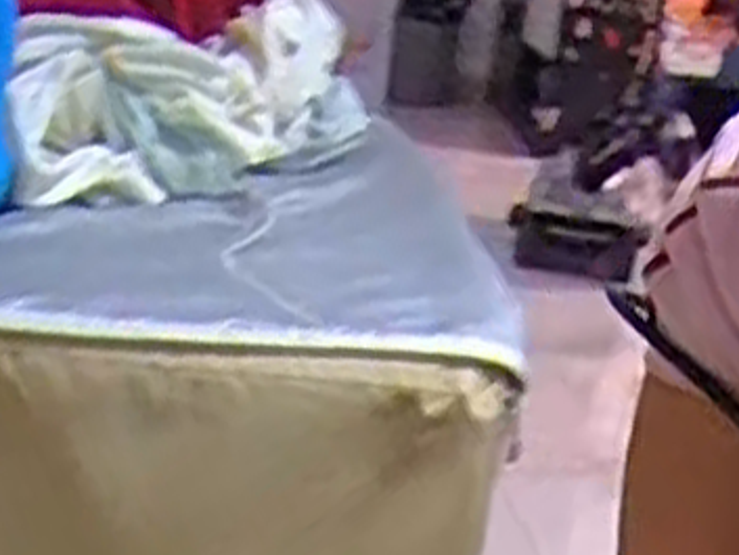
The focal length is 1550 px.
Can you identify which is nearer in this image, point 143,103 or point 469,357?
point 469,357

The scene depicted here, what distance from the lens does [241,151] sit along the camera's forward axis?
1001 millimetres

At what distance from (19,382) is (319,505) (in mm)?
160

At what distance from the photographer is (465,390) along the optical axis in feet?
2.505

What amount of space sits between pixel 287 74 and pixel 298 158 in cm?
7.2

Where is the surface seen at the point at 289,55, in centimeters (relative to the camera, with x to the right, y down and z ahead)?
(-5.4, -15.1, 105.7)

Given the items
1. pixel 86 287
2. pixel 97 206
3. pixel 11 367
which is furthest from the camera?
pixel 97 206

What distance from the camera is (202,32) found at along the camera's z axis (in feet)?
3.480

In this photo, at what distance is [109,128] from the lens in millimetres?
1006

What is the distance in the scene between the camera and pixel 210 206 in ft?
3.149

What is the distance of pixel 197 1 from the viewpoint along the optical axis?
3.477 feet

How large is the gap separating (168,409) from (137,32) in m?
0.340

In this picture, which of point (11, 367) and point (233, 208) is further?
point (233, 208)

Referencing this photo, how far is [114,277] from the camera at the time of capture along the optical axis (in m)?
0.820

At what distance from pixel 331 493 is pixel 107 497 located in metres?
0.111

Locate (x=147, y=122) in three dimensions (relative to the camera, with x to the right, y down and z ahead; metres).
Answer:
(-0.144, -0.101, 0.999)

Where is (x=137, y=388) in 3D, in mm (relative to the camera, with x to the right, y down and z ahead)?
(-112, 54, 742)

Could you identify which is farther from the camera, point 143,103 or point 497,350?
point 143,103

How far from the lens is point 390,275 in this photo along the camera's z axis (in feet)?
2.775

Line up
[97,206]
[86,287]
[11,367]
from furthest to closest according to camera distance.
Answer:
[97,206]
[86,287]
[11,367]

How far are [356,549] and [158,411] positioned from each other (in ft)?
0.405

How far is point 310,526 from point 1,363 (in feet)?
0.571

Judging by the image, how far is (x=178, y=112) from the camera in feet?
3.218
